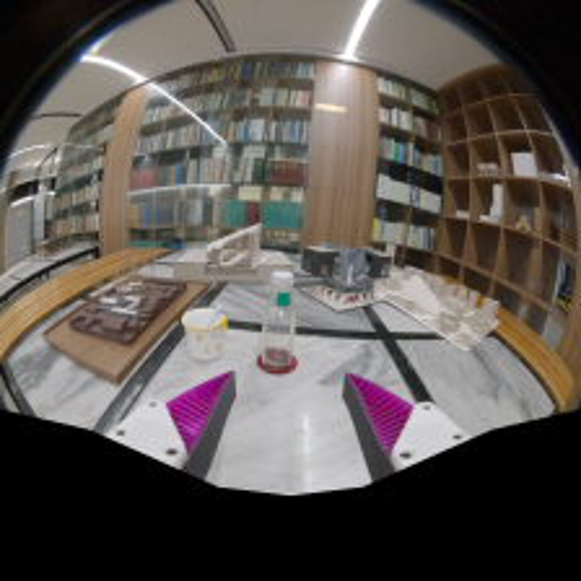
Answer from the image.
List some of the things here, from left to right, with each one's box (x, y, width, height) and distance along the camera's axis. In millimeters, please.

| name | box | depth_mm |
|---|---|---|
| brown architectural model | [70, 278, 117, 67] | 503 |
| wooden bookshelf | [127, 54, 189, 195] | 2080 |
| white architectural model | [174, 223, 119, 60] | 1017 |
| white polka dot cup | [182, 309, 46, 52] | 433 |
| book | [246, 202, 16, 24] | 2317 |
| clear glass bottle | [262, 270, 34, 101] | 422 |
| wooden bookshelf | [371, 73, 96, 197] | 1880 |

